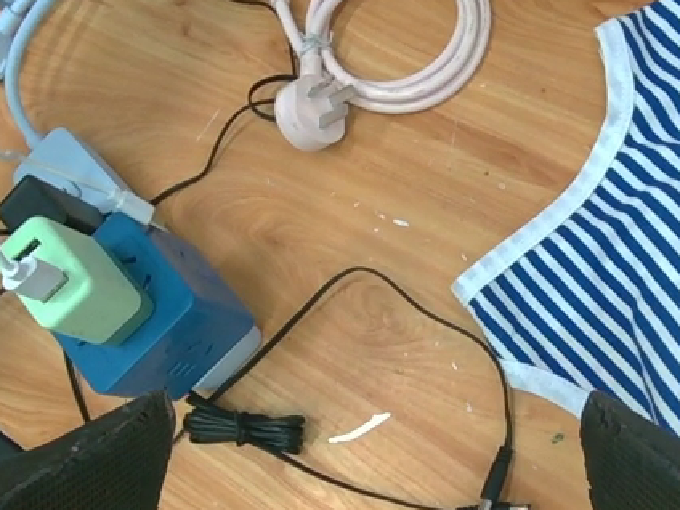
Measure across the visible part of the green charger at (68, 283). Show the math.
Physical span ≈ 5.6 cm
Opposite edges: (16, 230), (124, 339)
Apparent span = √((124 - 16)² + (339 - 230)²) = 153 px
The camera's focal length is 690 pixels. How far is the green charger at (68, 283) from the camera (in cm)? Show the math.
Distance = focal length × physical span / apparent span = 690 × 5.6 / 153 = 25.3 cm
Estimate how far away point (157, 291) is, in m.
0.29
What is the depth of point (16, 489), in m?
0.09
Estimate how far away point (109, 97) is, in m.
0.42
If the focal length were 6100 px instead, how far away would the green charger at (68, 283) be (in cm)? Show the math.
Distance = focal length × physical span / apparent span = 6100 × 5.6 / 153 = 223.3 cm
